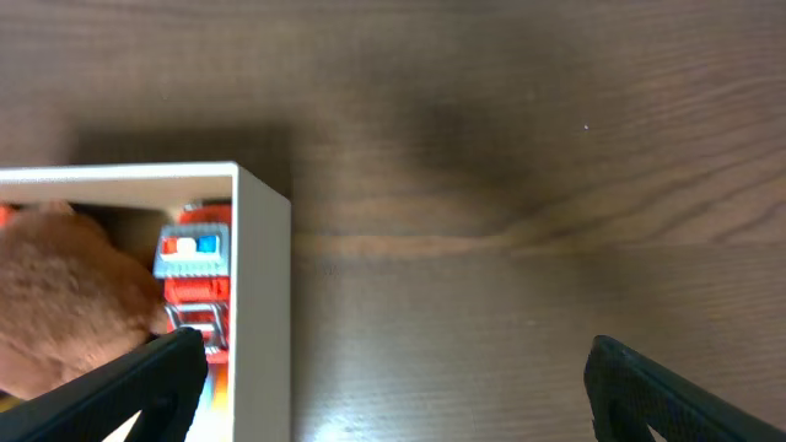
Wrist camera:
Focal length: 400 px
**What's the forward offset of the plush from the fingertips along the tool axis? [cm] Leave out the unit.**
9.3

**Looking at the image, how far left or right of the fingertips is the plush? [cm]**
left 16.0

